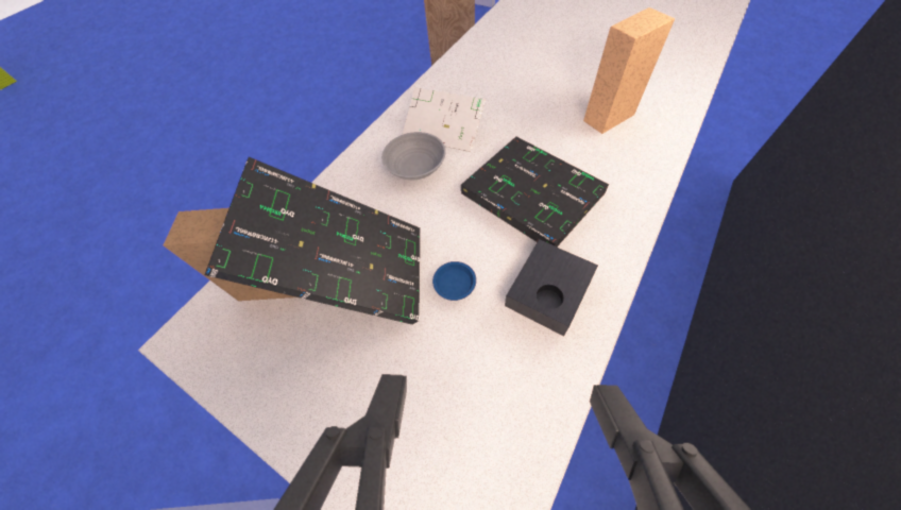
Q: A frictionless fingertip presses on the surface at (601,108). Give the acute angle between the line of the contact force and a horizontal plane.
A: around 0 degrees
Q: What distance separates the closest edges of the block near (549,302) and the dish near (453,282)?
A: around 43mm
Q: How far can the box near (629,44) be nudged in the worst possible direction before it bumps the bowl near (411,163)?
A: around 254mm
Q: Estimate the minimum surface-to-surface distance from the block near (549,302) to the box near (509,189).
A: around 9mm
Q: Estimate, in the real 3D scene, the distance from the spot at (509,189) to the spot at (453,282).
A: around 167mm
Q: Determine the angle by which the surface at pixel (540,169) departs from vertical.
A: around 90 degrees
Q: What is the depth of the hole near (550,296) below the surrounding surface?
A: around 15mm
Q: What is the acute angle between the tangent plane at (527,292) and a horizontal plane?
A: around 0 degrees
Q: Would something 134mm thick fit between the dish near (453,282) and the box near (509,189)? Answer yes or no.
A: no
